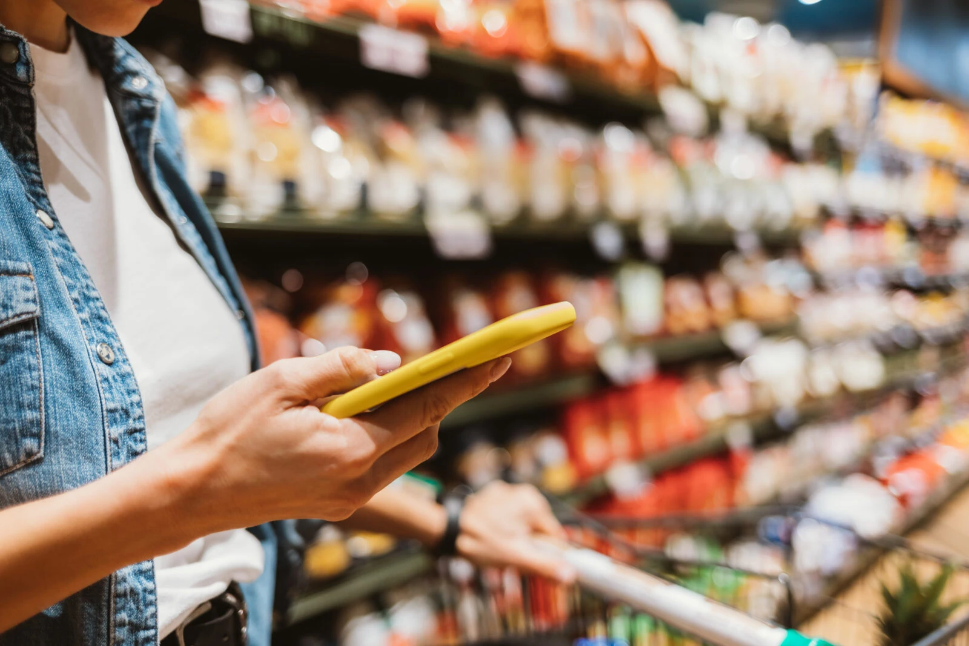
1. Now determine: the wristwatch or the yellow smartphone, which is farther from the camera?
the wristwatch
2. Check the length of the yellow smartphone. Answer in inches.
5.3 inches
3. What's your best estimate of how long the white price tag near (393, 50) is in inches?
3.2 inches
